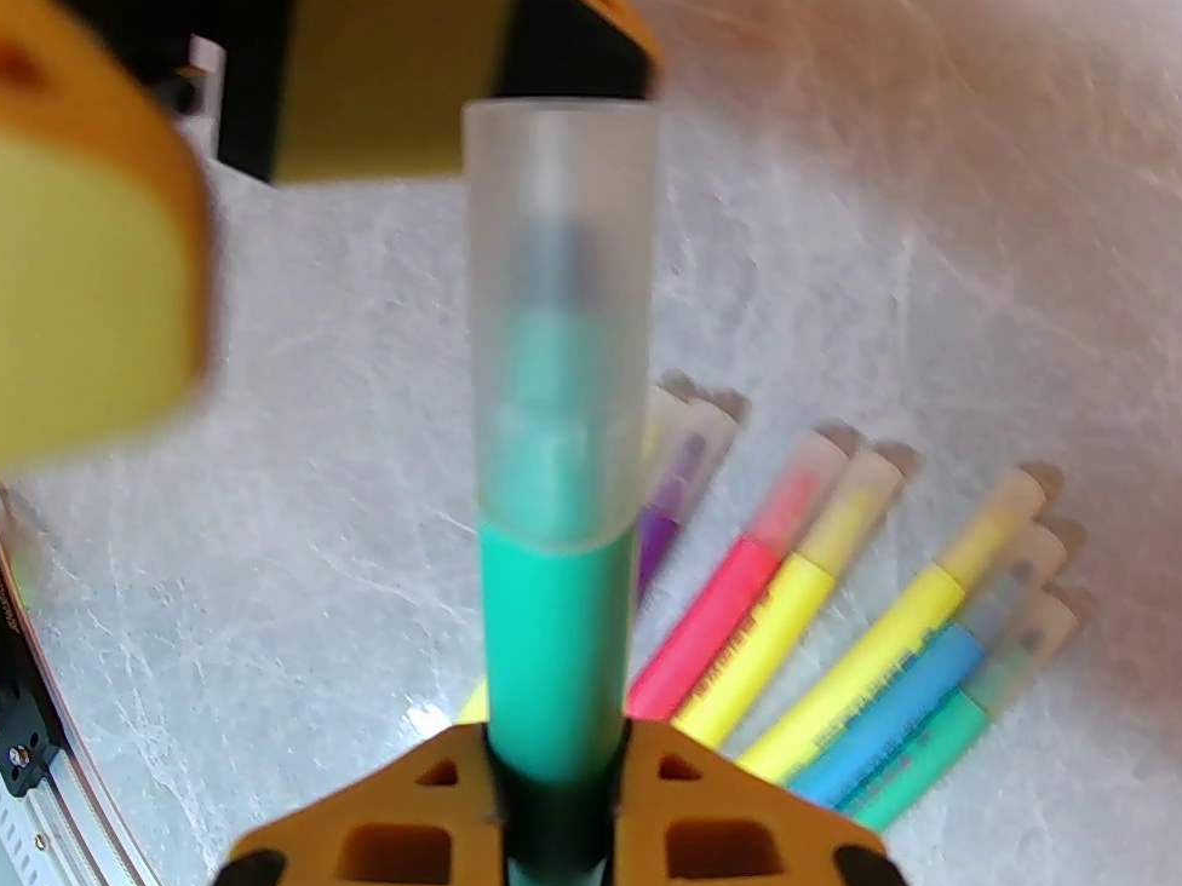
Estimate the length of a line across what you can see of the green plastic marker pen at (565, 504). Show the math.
True size ≈ 1.3 cm
Edge pixels: (480, 504), (638, 504)
Apparent size = 638 - 480 = 158 px
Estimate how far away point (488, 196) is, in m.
0.061
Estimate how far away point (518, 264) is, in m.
0.061
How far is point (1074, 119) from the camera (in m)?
0.228
